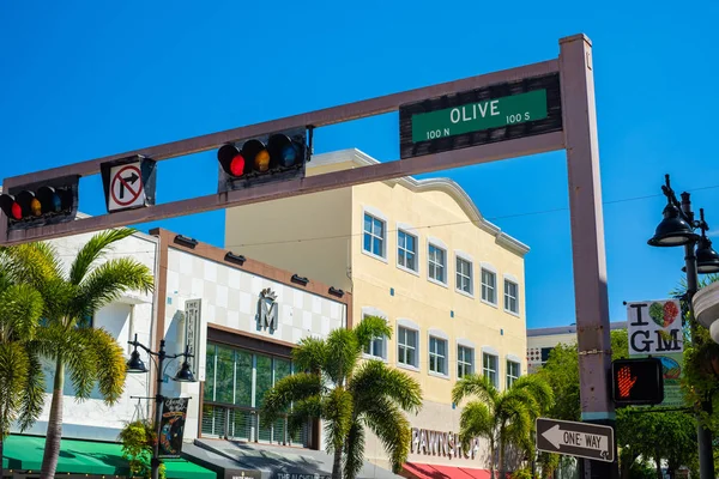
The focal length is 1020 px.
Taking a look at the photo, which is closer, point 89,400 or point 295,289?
point 89,400

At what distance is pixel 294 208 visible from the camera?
117 ft

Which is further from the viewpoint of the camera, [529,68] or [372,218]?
[372,218]

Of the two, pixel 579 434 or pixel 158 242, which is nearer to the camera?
pixel 579 434

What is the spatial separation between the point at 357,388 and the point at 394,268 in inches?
378

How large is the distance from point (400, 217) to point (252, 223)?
5379mm

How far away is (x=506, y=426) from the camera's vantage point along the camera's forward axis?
3509cm

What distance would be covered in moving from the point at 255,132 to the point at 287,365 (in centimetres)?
1924

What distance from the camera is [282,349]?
31.2m

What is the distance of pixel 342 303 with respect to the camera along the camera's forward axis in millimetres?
34062

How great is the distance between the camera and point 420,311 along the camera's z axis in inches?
1489

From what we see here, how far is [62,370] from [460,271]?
76.0 ft

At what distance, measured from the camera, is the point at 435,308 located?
128ft

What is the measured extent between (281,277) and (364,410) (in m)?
5.88

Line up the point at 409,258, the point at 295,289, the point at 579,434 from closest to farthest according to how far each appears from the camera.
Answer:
1. the point at 579,434
2. the point at 295,289
3. the point at 409,258

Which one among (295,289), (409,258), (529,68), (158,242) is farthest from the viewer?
(409,258)

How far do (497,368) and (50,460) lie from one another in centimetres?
2614

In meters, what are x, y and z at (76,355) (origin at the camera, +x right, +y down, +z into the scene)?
(-5.60, 2.28, 20.22)

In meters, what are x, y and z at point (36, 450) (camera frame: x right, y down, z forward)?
(-6.96, 4.56, 22.05)

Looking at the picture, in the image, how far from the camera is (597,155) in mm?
10695

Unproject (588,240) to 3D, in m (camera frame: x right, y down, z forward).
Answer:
(2.27, 0.01, 10.11)

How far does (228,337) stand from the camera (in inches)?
1137

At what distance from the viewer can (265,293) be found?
1198 inches
